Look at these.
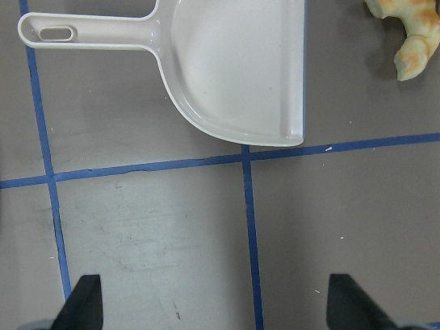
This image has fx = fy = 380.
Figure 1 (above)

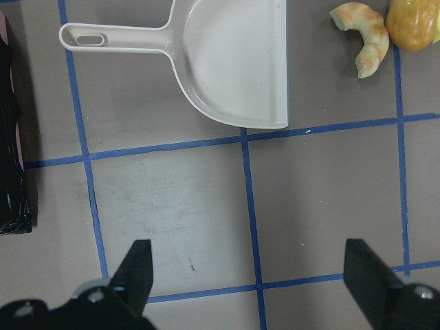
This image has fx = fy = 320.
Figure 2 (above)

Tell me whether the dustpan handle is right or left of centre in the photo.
left

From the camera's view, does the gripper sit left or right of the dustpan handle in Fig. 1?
right

